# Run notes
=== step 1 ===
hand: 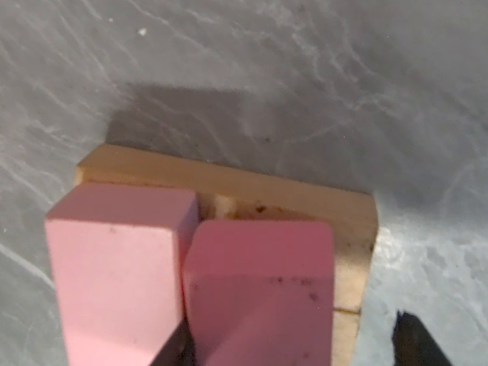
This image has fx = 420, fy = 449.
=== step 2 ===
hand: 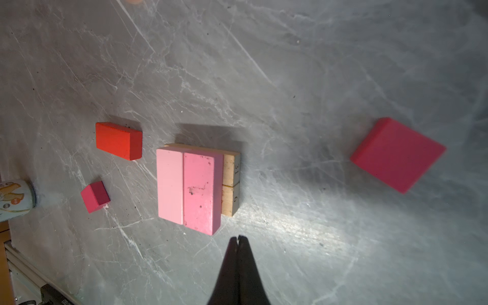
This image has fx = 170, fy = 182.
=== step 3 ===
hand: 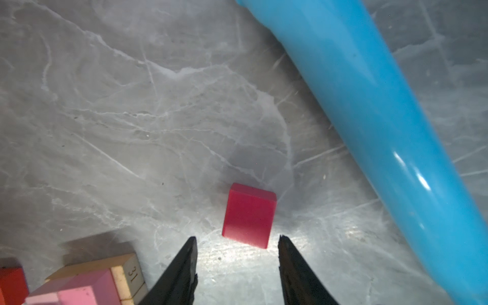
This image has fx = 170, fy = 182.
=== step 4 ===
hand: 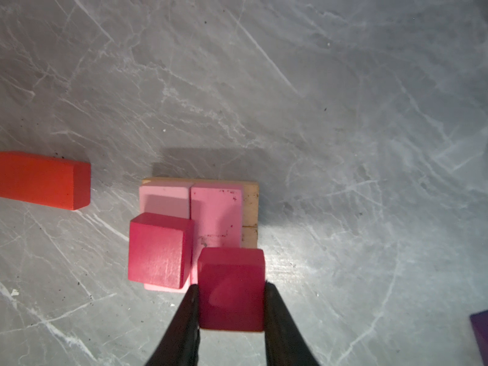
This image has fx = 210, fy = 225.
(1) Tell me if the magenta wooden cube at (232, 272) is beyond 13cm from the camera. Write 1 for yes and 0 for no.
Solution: 0
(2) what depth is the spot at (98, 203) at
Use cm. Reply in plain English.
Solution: Roughly 14.7cm.
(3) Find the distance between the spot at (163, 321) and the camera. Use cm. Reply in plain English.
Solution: I'd say 15.9cm.
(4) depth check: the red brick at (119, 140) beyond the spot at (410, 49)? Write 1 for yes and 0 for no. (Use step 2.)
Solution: 1
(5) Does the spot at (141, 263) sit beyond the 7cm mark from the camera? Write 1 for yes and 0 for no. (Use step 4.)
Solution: 1
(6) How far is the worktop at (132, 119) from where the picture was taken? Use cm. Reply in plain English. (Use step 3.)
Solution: 12.9cm from the camera.
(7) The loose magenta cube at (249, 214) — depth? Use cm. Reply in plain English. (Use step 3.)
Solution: Maybe 10.7cm.
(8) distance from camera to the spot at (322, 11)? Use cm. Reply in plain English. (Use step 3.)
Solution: The camera is 7.1cm from the spot at (322, 11).
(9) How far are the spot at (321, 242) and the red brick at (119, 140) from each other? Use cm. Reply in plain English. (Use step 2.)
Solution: 21.7cm
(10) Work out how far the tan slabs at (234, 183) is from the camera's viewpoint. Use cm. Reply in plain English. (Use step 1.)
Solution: Depth: 11.0cm.
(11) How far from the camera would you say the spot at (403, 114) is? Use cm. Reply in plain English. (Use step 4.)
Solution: Roughly 12.9cm.
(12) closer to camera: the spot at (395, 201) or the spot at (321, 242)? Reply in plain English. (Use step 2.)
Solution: That's the spot at (395, 201).
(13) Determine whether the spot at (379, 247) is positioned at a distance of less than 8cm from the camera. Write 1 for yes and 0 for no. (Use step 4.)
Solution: 0
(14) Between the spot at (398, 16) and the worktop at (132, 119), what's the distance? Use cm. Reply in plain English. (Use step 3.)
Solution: Just about 18.2cm.
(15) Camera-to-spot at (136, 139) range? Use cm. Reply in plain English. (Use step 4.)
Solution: Maybe 13.9cm.
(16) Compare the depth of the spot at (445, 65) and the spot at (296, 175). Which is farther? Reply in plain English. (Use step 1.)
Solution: The spot at (296, 175) is further.
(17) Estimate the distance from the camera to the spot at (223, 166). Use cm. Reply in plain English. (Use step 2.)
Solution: Approximately 14.0cm.
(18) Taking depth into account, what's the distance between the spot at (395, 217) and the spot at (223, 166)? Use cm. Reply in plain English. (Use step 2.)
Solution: Best guess: 12.2cm.
